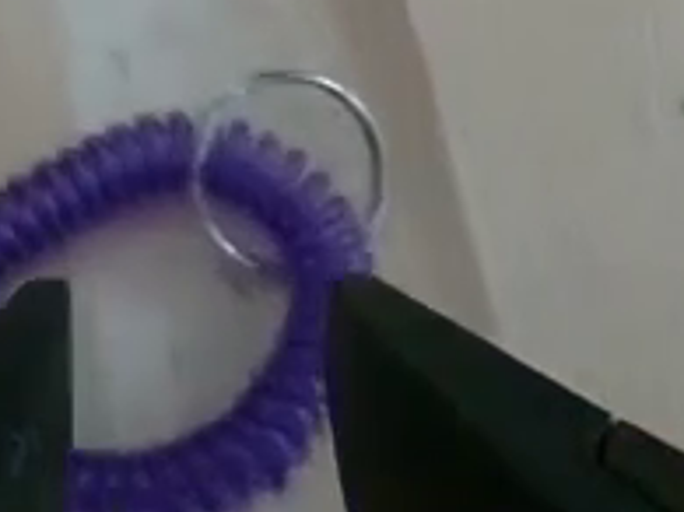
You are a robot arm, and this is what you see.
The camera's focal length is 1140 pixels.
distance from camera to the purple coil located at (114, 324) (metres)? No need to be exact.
0.14 metres from the camera.

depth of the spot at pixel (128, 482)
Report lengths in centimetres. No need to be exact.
Around 13 centimetres.

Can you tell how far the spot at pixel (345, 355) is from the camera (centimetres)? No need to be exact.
10 centimetres.

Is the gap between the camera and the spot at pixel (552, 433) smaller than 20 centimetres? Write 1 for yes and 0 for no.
1

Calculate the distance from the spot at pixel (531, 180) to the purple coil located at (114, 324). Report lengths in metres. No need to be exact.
0.05 metres or so.

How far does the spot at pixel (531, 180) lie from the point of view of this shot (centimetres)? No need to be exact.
It's 15 centimetres away.

